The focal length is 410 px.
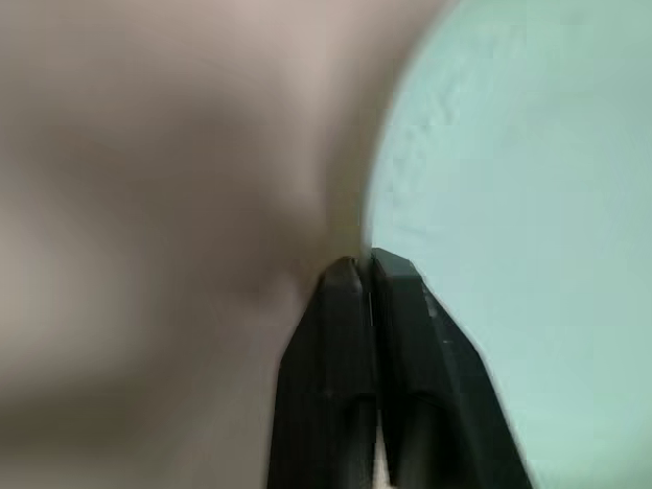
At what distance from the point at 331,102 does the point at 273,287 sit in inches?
2.18

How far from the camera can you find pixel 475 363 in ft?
0.215

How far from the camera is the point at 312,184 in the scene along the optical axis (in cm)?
11.7

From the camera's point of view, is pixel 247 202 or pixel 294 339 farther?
pixel 247 202

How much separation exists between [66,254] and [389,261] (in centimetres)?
6.6

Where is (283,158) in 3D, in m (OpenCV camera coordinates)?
(-0.012, -0.024, 0.112)

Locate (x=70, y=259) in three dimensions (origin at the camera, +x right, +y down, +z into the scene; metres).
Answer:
(-0.052, 0.003, 0.082)

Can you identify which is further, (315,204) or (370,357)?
(315,204)

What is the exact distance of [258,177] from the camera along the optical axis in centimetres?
10.8

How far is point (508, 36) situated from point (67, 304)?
0.126 metres

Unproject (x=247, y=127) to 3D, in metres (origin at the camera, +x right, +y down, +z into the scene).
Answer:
(-0.021, -0.030, 0.107)

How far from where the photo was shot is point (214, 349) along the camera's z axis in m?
0.090

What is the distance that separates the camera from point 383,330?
0.073 metres

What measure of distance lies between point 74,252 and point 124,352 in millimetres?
23

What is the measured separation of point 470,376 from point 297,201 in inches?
2.63

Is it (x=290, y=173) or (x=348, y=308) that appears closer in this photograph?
(x=348, y=308)

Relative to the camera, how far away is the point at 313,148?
4.66 inches

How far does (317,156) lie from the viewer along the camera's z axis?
0.119 m

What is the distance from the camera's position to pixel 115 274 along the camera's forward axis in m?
0.086

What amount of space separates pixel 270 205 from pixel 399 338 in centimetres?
5.5

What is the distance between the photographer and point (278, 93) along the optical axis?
113 mm
